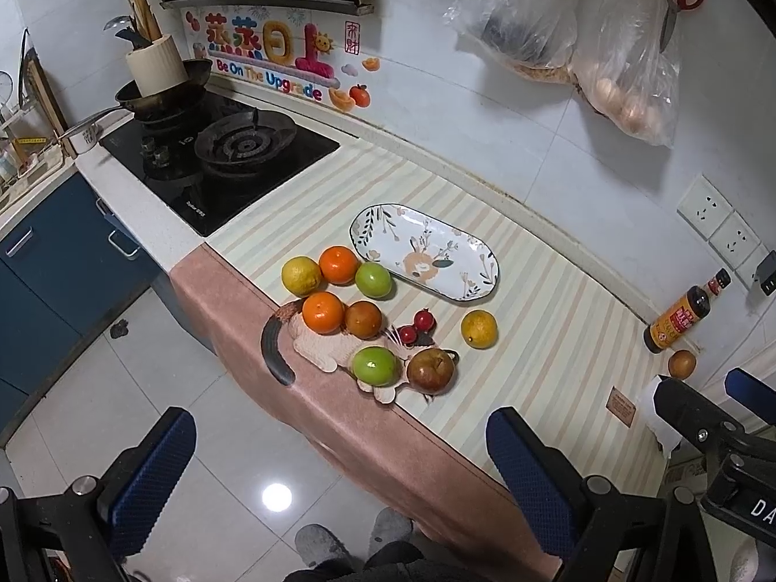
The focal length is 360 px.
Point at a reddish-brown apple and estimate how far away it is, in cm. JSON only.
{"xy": [430, 370], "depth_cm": 46.5}
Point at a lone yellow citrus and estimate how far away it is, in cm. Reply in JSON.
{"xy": [479, 328], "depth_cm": 50.2}
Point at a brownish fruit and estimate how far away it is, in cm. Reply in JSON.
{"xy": [363, 319], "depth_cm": 51.0}
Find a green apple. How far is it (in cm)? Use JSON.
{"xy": [373, 279], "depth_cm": 54.7}
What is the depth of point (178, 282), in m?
0.598
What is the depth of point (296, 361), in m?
0.525
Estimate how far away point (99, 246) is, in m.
1.117
